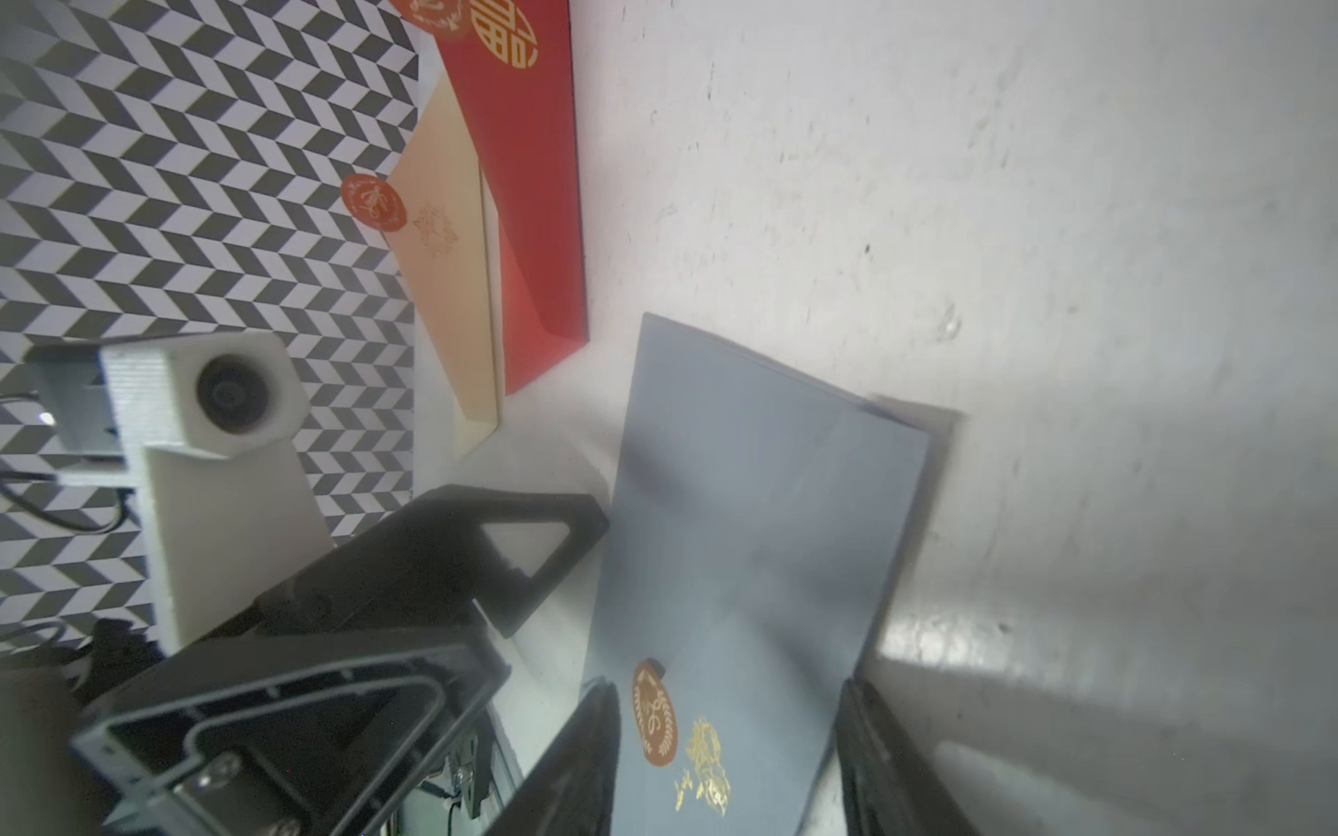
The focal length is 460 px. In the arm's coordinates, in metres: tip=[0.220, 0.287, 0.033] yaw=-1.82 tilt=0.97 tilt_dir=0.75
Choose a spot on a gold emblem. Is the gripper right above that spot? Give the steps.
Gold emblem: at (504, 27)
Spot straight below the gripper: (784, 667)
Error right in the image ~ -0.104 m
Error up in the image ~ 0.189 m
Image right, in the arm's axes = (cos(yaw), sin(yaw)) = (cos(-1.82), sin(-1.82)) = (-0.247, -0.969)
Image up, in the arm's axes = (-sin(yaw), cos(yaw)) = (0.969, -0.247)
Move = error right * image right + error up * image up = -0.104 * (-0.247, -0.969) + 0.189 * (0.969, -0.247) = (0.209, 0.054) m
New position = tip + move = (0.220, 0.287) + (0.209, 0.054) = (0.429, 0.341) m
Distance to move = sqrt(0.209**2 + 0.054**2) = 0.216 m
Lined up (within 0.02 m)? 0.216 >= 0.02, so no
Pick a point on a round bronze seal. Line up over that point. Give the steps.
Round bronze seal: at (657, 724)
Spot straight below the gripper: (784, 667)
Error right in the image ~ -0.053 m
Error up in the image ~ -0.036 m
Image right, in the arm's axes = (cos(yaw), sin(yaw)) = (cos(-1.82), sin(-1.82)) = (-0.247, -0.969)
Image up, in the arm's axes = (-sin(yaw), cos(yaw)) = (0.969, -0.247)
Move = error right * image right + error up * image up = -0.053 * (-0.247, -0.969) + (-0.036) * (0.969, -0.247) = (-0.022, 0.060) m
New position = tip + move = (0.220, 0.287) + (-0.022, 0.060) = (0.198, 0.347) m
Distance to move = sqrt((-0.022)**2 + 0.060**2) = 0.064 m
Lined up already (within 0.02 m)? 0.064 >= 0.02, so no
